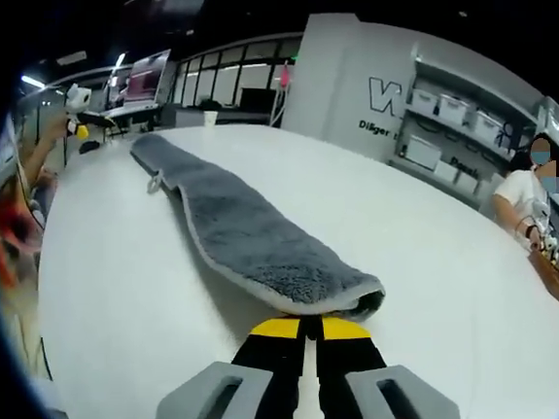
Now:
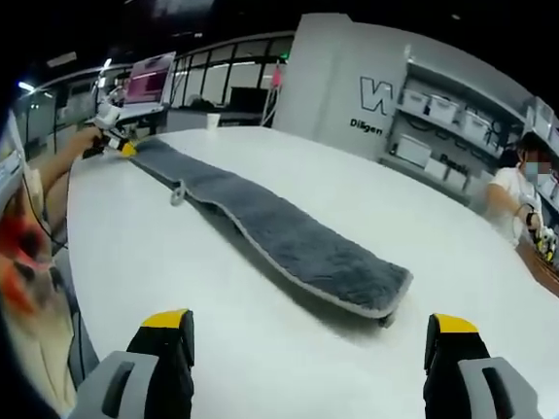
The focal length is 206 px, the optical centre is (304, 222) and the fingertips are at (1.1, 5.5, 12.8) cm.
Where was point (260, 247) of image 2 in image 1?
[194, 231]
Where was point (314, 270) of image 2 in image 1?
[238, 256]
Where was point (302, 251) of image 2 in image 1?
[235, 237]
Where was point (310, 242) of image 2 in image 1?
[255, 232]
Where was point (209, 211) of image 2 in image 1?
[177, 199]
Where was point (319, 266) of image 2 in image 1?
[247, 254]
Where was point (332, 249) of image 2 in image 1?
[278, 241]
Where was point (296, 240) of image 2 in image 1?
[239, 229]
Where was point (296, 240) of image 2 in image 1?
[241, 229]
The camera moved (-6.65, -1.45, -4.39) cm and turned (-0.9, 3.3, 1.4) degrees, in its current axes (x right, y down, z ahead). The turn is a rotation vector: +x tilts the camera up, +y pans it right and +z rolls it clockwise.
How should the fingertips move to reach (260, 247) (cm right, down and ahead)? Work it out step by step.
In image 1: (194, 231)
Lens distortion: too large to triangulate
Estimated depth ≈ 23.5 cm
Right of the camera ≈ -5.2 cm
Down from the camera ≈ 2.9 cm
From the fingertips = (right, down, depth) - fingertips = (-5.2, 2.9, 23.5) - (1.1, 5.5, 12.8) = (-6.3, -2.6, 10.7) cm
Between the fingers? no
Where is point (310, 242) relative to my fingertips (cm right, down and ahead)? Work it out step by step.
In image 1: (255, 232)
Lens distortion: small
With the camera's turn undone = (255, 232) rotated by (0.9, -3.3, -1.4) degrees = (243, 230)
Parallax in x = 243 - 310 = -67 px
Pixels from centre = 243 - 304 = -61 px
Depth = (focal length * move right - pixels from centre * move ahead) / parallax = (206 * (-6.65) - (-61) * (-4.39)) / (-67) = (-1369.9 - 267.79) / (-67) = -1637.69 / (-67) = 24.4 cm
Right of the camera = (x - centre x) * depth / focal length = (310 - 304) * 24.4 / 206 = 0.7 cm
Down from the camera = (y - centre y) * depth / focal length = (242 - 222) * 24.4 / 206 = 2.4 cm
From the fingertips = (right, down, depth) - fingertips = (0.7, 2.4, 24.4) - (1.1, 5.5, 12.8) = (-0.4, -3.1, 11.6) cm
Between the fingers? no
